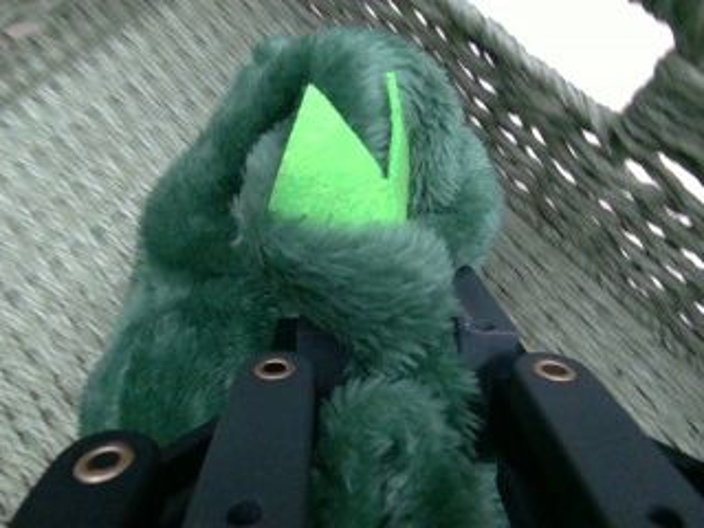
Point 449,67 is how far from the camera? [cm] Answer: 15.5 centimetres
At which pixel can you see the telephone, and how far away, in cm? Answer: This photo doesn't show any telephone.
